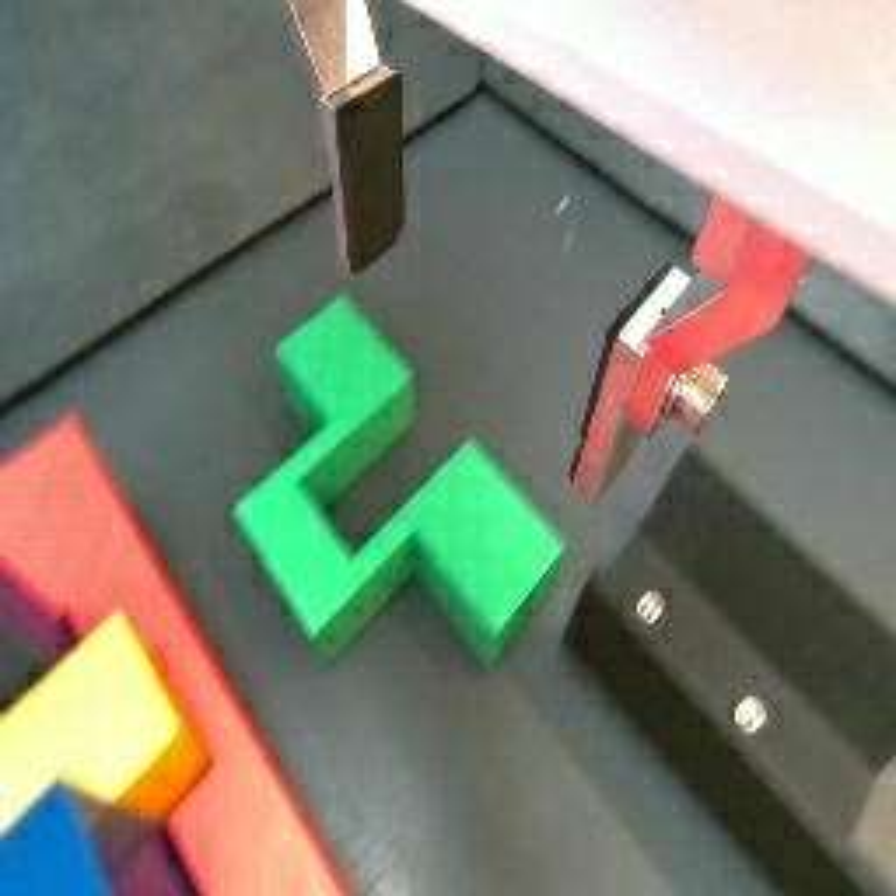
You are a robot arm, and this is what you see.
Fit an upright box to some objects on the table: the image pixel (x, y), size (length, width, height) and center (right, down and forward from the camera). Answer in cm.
green puzzle block: [477, 544]; [16.0, 10.1, 3.0]; [-3.8, 2.3, 26.3] cm

